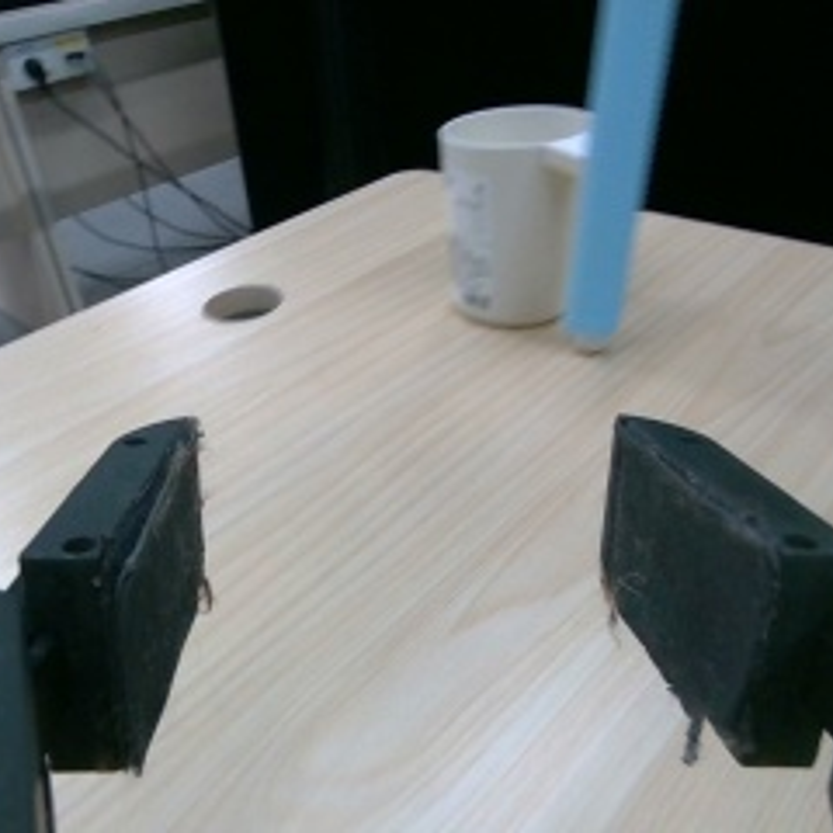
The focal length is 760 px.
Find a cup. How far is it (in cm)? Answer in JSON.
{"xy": [511, 147], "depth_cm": 33.7}
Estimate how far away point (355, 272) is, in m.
0.476
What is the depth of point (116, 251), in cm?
199.2
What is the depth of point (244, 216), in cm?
177.9
